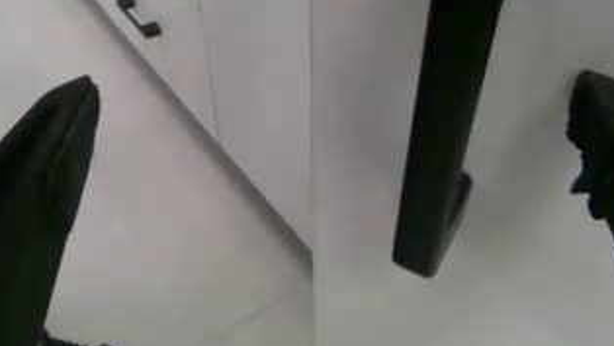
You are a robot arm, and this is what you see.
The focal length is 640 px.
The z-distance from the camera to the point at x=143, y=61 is 42 inches.
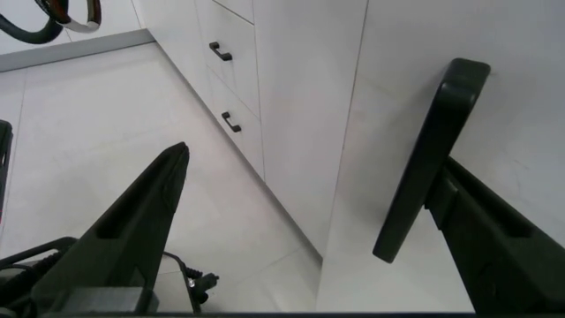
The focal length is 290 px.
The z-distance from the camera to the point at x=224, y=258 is 30 inches.
